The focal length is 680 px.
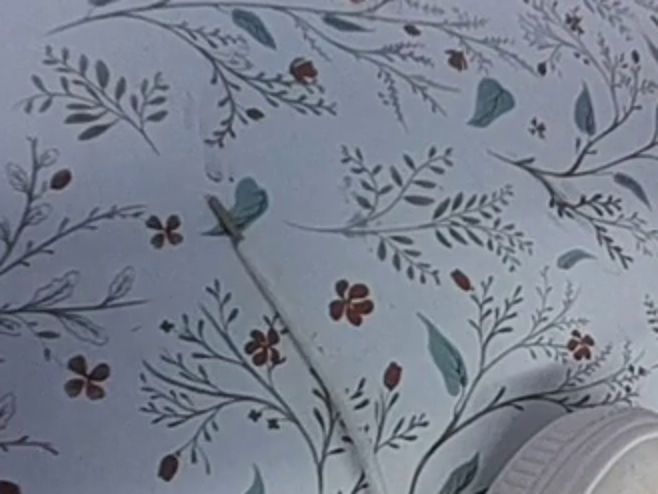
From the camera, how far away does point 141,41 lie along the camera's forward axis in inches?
9.42

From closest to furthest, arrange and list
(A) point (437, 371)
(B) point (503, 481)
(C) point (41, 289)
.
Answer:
(C) point (41, 289) → (B) point (503, 481) → (A) point (437, 371)

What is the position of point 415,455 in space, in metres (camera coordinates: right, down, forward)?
(0.029, 0.072, 0.226)

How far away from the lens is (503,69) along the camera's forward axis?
30.7 cm

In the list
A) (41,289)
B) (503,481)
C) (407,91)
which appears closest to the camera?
(41,289)

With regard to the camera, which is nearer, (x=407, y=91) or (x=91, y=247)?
(x=91, y=247)

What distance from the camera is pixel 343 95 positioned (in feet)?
0.873

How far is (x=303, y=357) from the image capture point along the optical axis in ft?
0.733

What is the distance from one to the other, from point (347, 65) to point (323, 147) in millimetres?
42

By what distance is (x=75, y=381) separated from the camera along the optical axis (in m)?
0.194

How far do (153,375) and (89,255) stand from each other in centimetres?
4.3

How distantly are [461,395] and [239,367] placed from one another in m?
0.082

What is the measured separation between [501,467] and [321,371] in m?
0.078

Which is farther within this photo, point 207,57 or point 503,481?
point 207,57

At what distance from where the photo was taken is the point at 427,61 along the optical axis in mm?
289

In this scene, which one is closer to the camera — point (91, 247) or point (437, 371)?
point (91, 247)

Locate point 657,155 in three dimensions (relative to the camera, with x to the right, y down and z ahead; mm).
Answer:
(176, -49, 334)

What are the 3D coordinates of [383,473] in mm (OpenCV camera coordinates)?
(17, 76, 220)

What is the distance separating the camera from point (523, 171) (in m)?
0.290

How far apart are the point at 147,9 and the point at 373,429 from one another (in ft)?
0.573

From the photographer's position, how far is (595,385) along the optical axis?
10.48 inches

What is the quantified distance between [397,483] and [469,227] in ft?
0.346

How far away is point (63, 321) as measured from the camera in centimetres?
19.8
